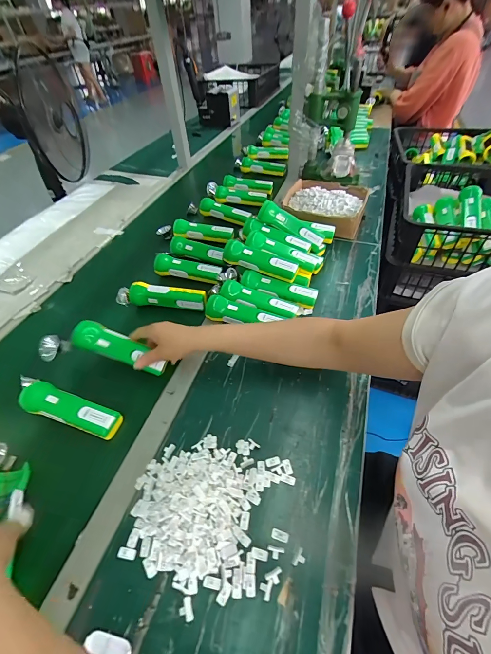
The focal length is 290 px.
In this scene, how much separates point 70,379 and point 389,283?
0.977 m

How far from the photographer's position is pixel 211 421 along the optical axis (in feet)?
1.568

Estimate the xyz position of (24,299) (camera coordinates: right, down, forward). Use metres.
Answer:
(-0.533, -0.065, 0.704)

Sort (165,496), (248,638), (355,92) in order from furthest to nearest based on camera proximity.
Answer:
(355,92) > (165,496) > (248,638)

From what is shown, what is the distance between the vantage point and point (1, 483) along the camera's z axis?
0.429 metres

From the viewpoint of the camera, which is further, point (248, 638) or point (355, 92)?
point (355, 92)

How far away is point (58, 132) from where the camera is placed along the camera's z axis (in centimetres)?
116.2

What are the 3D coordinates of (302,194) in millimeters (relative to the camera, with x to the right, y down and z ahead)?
(173, -400, 882)

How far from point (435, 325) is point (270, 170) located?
3.476ft

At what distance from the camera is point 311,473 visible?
1.387 ft

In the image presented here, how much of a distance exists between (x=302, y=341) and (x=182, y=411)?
23.2 centimetres

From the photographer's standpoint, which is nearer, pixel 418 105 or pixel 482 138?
pixel 482 138

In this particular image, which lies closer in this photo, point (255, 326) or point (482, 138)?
point (255, 326)

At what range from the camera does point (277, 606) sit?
33.2 centimetres

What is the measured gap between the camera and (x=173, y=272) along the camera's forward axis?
0.718 m

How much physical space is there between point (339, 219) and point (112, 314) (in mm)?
639

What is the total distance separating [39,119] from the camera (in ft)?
3.524

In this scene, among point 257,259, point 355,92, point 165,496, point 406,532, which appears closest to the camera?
point 406,532

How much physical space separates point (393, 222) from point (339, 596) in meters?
1.048

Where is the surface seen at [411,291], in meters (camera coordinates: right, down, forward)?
(0.534, -0.115, 0.942)

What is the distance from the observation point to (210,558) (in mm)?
354

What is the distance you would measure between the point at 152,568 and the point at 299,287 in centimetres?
51.9

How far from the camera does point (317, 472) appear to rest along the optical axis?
424mm
